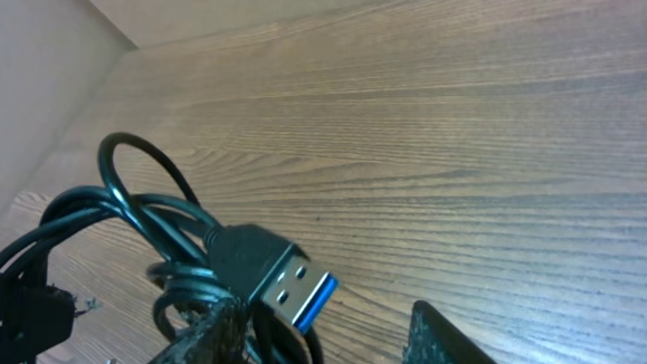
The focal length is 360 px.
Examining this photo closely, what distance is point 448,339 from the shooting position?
6.9 centimetres

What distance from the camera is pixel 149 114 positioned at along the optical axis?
643mm

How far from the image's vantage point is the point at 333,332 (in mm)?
287

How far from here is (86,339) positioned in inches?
16.54

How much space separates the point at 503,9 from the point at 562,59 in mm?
100

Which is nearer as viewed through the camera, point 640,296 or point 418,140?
point 640,296

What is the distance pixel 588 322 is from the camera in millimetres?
215

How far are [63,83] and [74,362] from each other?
64.0 cm

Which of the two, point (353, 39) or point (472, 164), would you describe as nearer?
point (472, 164)

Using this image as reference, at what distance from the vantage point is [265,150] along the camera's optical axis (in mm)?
441

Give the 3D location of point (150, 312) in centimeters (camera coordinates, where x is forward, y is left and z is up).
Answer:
(39.4, 18.8, -14.1)

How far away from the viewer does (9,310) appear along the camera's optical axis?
126 millimetres

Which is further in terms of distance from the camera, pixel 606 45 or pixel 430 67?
pixel 430 67

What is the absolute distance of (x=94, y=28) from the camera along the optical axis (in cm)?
83.4

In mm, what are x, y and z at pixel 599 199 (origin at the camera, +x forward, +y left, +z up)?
(245, -192, -12)

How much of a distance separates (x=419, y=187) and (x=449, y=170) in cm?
2.9

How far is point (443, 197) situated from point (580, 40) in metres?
0.19

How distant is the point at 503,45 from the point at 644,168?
0.17 meters

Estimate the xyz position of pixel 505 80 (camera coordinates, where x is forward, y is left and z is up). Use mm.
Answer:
(330, -168, 93)

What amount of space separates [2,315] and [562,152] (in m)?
0.34

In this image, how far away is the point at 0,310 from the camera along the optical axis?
0.407ft

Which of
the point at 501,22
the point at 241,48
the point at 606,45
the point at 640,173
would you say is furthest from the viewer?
the point at 241,48

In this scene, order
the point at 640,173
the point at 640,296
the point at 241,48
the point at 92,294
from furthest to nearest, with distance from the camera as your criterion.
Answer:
the point at 241,48, the point at 92,294, the point at 640,173, the point at 640,296
